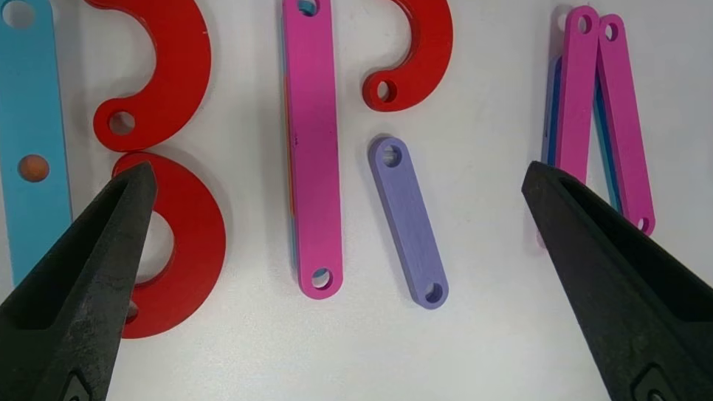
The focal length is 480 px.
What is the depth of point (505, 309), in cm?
25.8
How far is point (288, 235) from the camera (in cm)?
20.8
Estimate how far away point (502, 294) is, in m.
0.256
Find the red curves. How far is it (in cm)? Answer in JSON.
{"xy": [193, 244], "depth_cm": 18.7}
